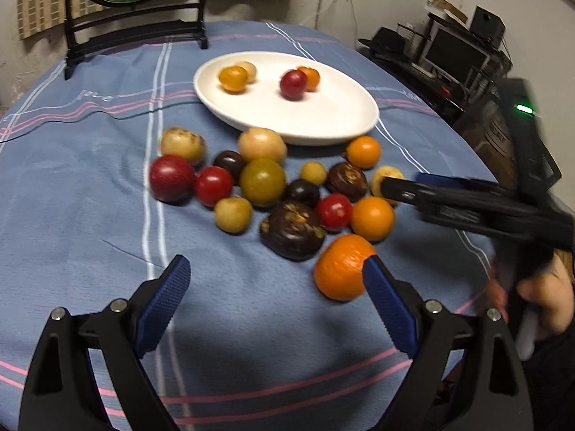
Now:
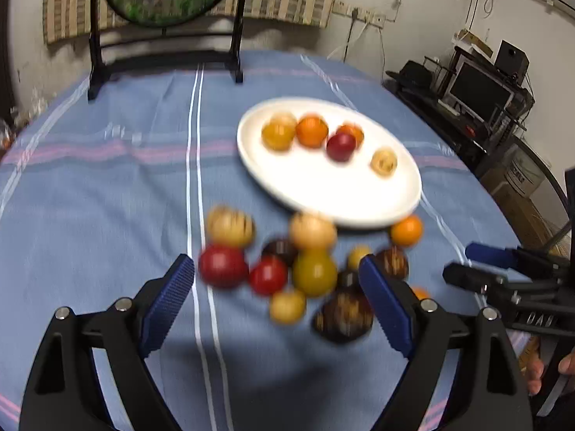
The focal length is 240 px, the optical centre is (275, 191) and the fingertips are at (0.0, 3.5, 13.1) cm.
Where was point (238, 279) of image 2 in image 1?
[186, 188]
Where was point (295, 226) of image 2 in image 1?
[244, 138]
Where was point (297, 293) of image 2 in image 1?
[244, 201]
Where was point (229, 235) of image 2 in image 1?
[178, 149]
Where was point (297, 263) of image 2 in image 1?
[244, 172]
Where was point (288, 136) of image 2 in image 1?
[242, 77]
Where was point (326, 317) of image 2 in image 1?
[272, 225]
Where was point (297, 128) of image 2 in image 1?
[251, 71]
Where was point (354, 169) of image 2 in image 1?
[308, 102]
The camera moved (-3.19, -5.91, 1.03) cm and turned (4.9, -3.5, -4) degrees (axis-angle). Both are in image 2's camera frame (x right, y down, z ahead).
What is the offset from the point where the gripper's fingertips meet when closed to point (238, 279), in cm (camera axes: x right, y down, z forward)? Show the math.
In image 1: (186, 188)
Lens distortion: too large to triangulate
Depth by eye ≈ 16.9 cm
Right of the camera ≈ -2.7 cm
Down from the camera ≈ 6.6 cm
From the fingertips = (right, down, depth) − fingertips = (-2.7, 6.6, 16.9) − (0.0, 3.5, 13.1) = (-2.7, 3.1, 3.8) cm
Between the fingers? no
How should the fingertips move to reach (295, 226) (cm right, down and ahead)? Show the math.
In image 1: (244, 138)
Lens distortion: small
Corrected for the turn = (244, 138) rotated by (-4.9, 3.5, 4) degrees = (262, 158)
Disparity in y = 158 − 226 = -68 px
Pixels from centre = 158 − 191 = -33 px
Depth = (focal length × move down − pixels from centre × move ahead) ÷ disparity = (240 × (-5.91) − (-33) × 1.03) ÷ (-68) = (-1418.4 − (-33.99)) ÷ (-68) = -1384.41 ÷ (-68) = 20.4 cm
Right of the camera = (x − centre x) × depth ÷ focal length = (295 − 275) × 20.4 ÷ 240 = 1.7 cm
Down from the camera = (y − centre y) × depth ÷ focal length = (226 − 191) × 20.4 ÷ 240 = 3.0 cm
From the fingertips = (right, down, depth) − fingertips = (1.7, 3.0, 20.4) − (0.0, 3.5, 13.1) = (1.7, -0.5, 7.3) cm
Between the fingers? no
